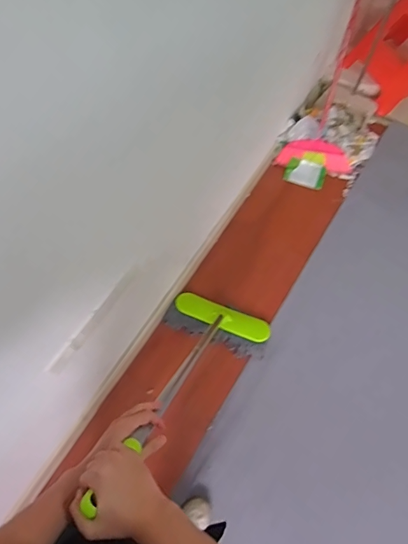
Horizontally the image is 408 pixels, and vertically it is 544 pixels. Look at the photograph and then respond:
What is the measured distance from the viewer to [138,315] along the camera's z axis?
1.392 m

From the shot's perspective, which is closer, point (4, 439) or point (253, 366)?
point (4, 439)

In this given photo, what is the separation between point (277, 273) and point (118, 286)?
32.93 inches

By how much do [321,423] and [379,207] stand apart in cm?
96.1

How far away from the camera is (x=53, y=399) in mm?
1134

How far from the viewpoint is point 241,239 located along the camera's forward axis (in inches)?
68.44

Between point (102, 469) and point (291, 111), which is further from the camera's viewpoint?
point (291, 111)

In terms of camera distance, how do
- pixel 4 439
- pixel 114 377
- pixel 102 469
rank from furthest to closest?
pixel 114 377, pixel 4 439, pixel 102 469

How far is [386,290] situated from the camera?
72.22 inches

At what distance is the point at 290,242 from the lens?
1706 mm

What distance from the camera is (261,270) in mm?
1714

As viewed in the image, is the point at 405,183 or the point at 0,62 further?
the point at 405,183

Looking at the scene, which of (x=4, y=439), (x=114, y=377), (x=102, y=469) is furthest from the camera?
(x=114, y=377)

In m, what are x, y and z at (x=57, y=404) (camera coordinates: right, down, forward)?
(-0.417, 0.374, 1.183)

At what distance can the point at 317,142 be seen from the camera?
1784 millimetres

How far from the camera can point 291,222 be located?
1740 mm

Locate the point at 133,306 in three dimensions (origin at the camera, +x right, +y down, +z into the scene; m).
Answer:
(-0.222, 0.106, 1.295)

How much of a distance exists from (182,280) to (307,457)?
31.90 inches

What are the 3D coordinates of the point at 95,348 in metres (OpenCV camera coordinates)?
(-0.311, 0.215, 1.174)

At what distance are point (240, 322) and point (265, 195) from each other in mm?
601

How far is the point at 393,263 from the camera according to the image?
1.840 metres

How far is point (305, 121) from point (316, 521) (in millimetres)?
1549

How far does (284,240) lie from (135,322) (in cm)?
71.7
